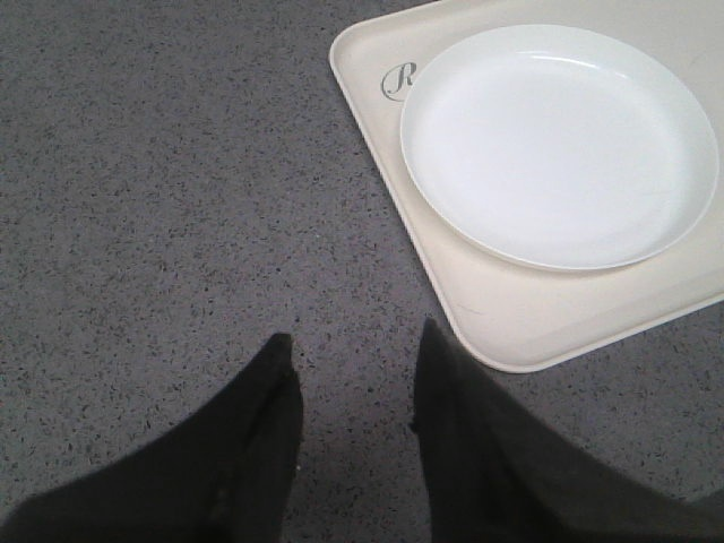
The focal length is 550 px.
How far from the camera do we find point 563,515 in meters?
0.061

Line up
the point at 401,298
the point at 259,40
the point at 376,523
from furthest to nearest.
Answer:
the point at 259,40
the point at 401,298
the point at 376,523

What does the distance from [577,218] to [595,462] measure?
0.886 ft

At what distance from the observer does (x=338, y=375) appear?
0.285 meters

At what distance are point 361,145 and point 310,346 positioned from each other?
137 mm

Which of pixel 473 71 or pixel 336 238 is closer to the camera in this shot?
pixel 336 238

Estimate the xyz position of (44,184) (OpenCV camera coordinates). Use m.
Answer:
(-0.197, -0.038, 0.347)

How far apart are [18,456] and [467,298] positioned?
0.237 m

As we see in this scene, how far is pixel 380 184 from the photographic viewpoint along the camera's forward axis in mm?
342

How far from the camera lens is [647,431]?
0.267 metres

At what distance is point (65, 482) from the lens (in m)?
0.263

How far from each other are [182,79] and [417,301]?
0.230m

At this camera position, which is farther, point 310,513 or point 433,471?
point 310,513

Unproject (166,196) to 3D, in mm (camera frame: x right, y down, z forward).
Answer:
(-120, -31, 340)

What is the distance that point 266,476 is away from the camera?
8.8cm

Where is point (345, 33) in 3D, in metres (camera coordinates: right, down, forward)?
(-0.012, -0.149, 0.389)

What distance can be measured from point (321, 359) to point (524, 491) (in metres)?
0.227

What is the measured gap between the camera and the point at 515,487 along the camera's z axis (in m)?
0.070

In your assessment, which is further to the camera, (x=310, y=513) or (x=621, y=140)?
(x=621, y=140)

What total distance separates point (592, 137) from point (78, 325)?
0.322 meters

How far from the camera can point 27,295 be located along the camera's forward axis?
31.0 cm

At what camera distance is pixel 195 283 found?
1.021 ft

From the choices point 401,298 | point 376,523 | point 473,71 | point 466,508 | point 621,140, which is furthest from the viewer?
point 473,71
